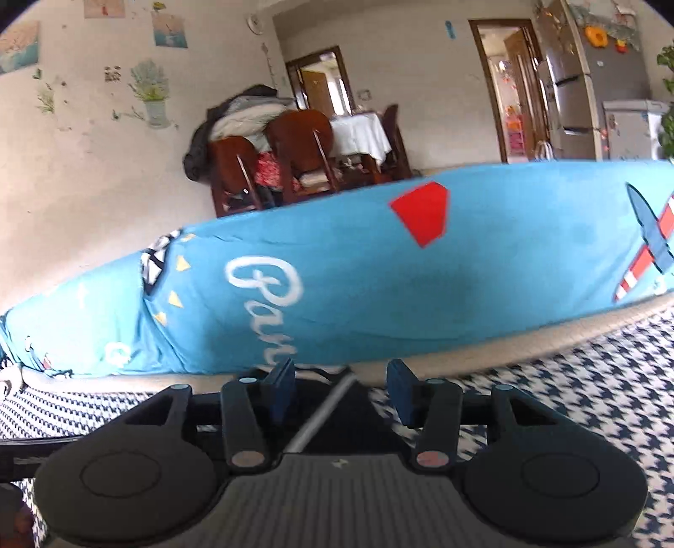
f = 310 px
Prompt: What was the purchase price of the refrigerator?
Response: The purchase price of the refrigerator cannot be determined from the photo.

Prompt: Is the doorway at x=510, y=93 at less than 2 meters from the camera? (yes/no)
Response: no

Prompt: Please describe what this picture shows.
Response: The picture shows a black gripper in front of a houndstooth-patterned surface and a blue printed fabric, with wooden chairs, a table with a white cloth, doorways and a refrigerator in the room beyond.

